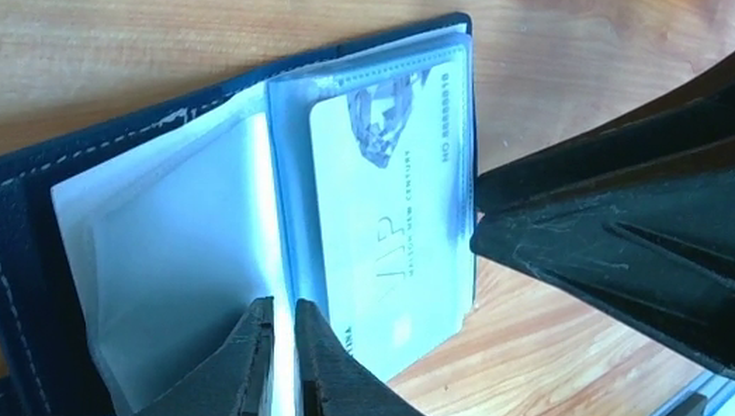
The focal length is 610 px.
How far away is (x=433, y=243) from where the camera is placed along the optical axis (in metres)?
0.183

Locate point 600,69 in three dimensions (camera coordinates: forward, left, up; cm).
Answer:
(27.7, -9.8, 5.9)

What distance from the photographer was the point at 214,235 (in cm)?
12.9

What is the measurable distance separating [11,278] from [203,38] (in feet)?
0.209

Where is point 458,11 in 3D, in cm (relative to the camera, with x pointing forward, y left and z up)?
(19.4, -2.7, 6.0)

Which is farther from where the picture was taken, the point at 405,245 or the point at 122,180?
the point at 405,245

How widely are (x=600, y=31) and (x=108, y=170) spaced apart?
225 mm

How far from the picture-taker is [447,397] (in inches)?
9.72

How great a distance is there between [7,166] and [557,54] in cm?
20.6

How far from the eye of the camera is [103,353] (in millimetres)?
113

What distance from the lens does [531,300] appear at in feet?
0.927

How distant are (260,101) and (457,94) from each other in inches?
2.49

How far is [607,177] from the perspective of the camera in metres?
0.172

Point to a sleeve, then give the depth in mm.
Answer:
(166, 256), 121 mm

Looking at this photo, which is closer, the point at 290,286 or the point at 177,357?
the point at 177,357

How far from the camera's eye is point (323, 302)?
0.513 feet

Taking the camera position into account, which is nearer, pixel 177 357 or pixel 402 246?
pixel 177 357

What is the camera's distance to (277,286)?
14.7 centimetres
